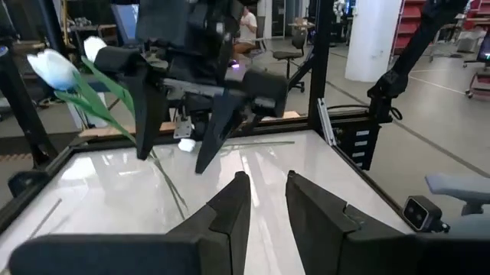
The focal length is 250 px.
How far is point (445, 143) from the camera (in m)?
2.503
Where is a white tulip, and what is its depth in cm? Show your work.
Location: (94, 43)
Edges: (86, 55), (99, 38)
Apparent size = √((99 − 86)² + (55 − 38)²) = 21 px
Real size ≈ 3.3 cm
Distance = focal length × real size / apparent size = 250 × 3.3 / 21 = 39.3 cm
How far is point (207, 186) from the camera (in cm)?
56.3
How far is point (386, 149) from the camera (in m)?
2.446
